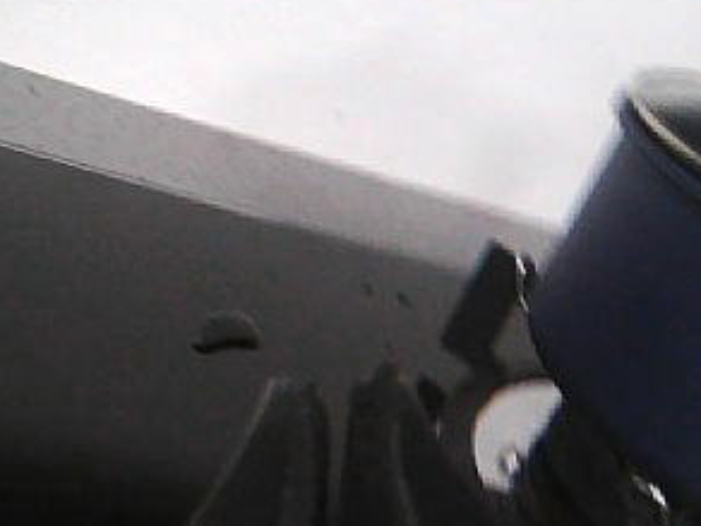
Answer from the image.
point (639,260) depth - 0.337 meters
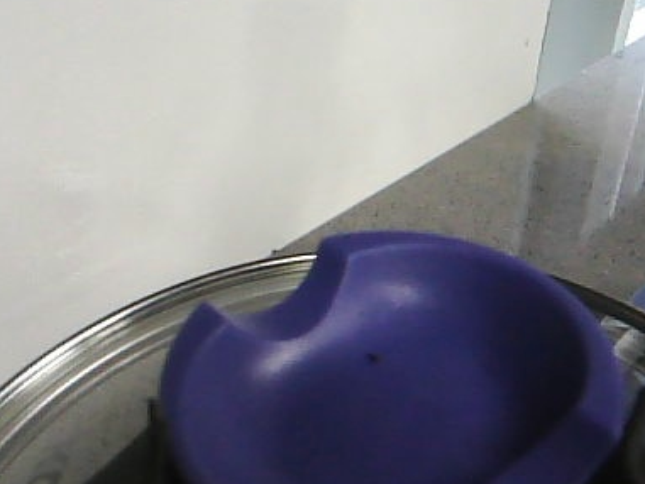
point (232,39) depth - 0.438 meters
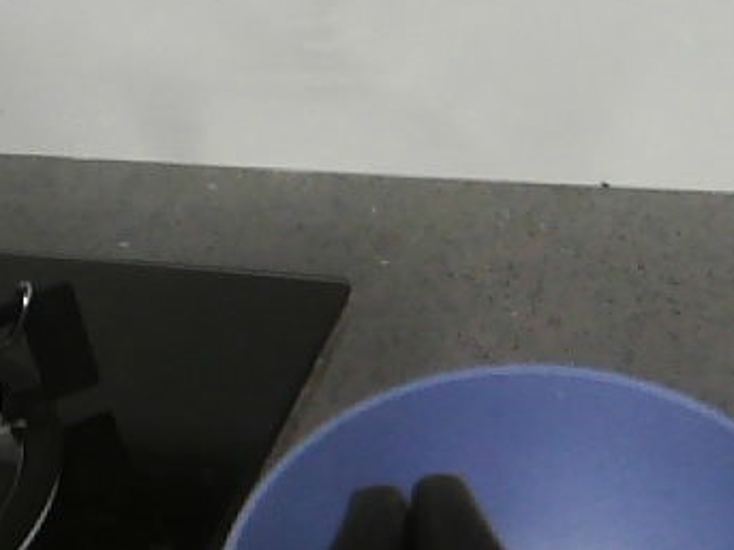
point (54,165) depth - 0.603 meters
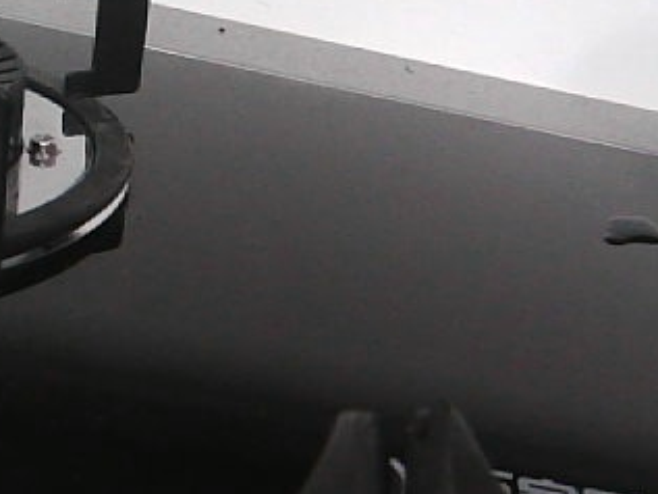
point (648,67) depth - 0.551 meters
